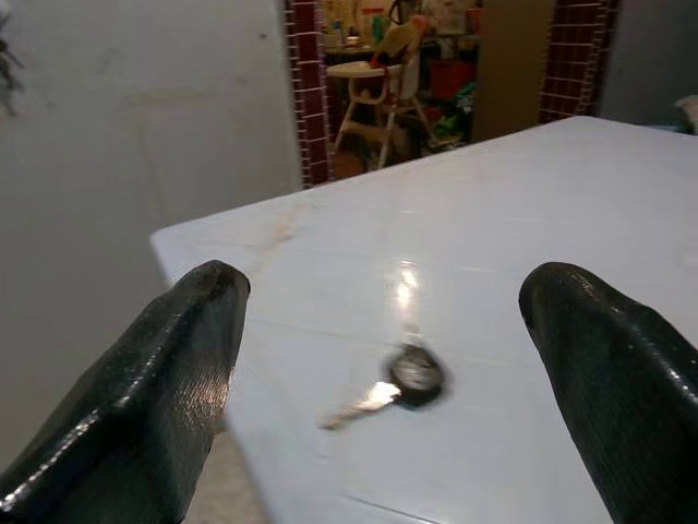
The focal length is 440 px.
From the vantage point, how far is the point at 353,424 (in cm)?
26.0

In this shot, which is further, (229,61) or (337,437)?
(229,61)

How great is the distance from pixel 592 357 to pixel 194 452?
2.74 inches

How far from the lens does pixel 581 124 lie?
0.892 metres

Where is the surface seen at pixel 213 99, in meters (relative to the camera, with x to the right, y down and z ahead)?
(-0.265, -0.312, 0.871)

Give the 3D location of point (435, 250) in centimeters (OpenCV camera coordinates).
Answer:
(8.7, -0.7, 43.6)

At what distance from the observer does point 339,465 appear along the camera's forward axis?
237 millimetres

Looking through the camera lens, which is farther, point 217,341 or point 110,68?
point 110,68

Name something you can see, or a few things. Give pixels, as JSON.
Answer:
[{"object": "ring", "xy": [398, 380]}]

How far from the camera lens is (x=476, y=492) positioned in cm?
21.8

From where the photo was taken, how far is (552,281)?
92mm

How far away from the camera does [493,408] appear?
0.854 ft

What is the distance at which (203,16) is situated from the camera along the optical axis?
0.818m

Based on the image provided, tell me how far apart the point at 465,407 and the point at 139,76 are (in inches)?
32.66

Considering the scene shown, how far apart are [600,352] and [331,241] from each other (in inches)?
15.80

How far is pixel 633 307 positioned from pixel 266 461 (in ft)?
0.717

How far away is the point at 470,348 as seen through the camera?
0.307 m

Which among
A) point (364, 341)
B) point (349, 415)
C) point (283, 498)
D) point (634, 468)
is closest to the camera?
point (634, 468)
